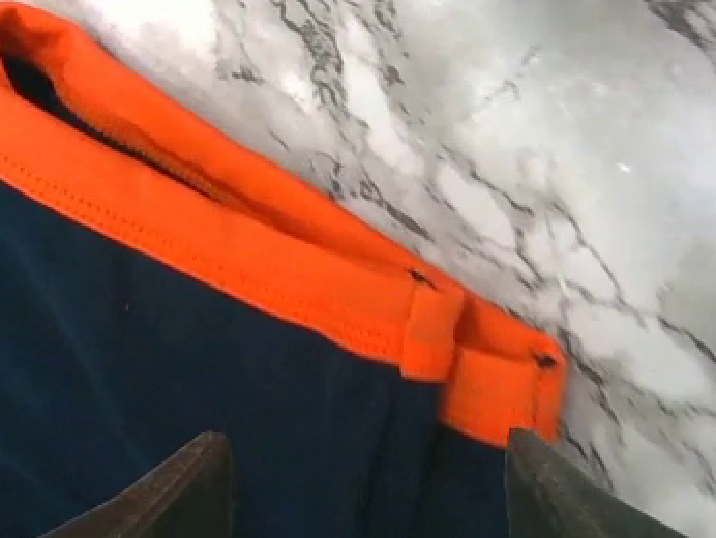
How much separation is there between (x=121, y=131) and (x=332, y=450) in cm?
9.2

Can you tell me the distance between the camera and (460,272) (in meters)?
0.187

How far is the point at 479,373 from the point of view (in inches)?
7.04

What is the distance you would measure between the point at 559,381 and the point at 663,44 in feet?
0.244

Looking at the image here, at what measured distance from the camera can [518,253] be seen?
0.183 metres

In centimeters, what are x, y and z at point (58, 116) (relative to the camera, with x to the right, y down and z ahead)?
(-7.4, -3.7, 20.8)

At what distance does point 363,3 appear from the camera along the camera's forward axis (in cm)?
19.0

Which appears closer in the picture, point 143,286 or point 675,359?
point 675,359

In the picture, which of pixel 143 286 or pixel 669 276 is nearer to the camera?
pixel 669 276

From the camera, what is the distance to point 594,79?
0.175 meters

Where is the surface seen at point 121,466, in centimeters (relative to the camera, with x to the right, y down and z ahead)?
(-6.0, 5.0, 20.4)

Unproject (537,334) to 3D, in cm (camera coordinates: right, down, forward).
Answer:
(4.0, 1.5, 18.0)

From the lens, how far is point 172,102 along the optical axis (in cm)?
19.9

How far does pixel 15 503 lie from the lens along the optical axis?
0.211m

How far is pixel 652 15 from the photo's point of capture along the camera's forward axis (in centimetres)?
17.0

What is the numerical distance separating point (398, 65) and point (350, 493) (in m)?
0.098

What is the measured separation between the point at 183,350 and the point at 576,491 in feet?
0.386

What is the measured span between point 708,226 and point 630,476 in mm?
58

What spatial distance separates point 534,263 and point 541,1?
2.21 inches

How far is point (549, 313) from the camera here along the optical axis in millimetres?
181
